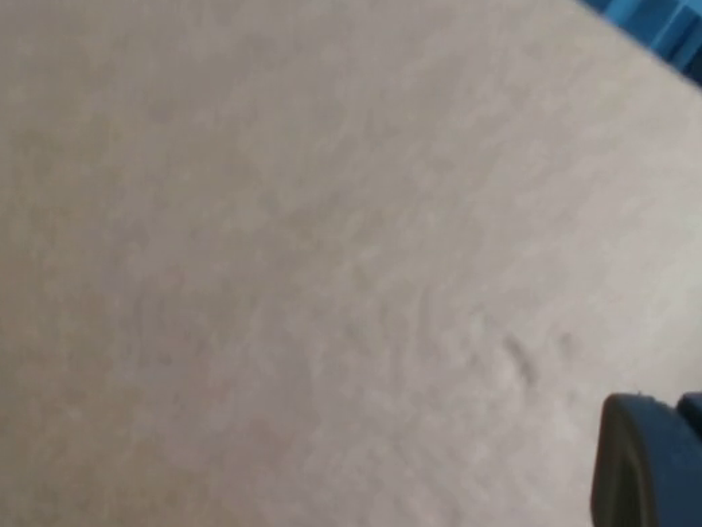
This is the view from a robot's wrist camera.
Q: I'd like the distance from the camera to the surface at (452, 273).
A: 0.174 m
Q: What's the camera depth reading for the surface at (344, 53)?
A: 0.206 m
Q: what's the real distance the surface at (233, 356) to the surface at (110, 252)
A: 0.030 m
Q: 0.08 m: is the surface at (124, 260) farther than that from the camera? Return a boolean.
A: True
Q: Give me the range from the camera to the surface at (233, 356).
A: 0.145 m
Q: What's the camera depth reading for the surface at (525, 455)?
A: 0.154 m
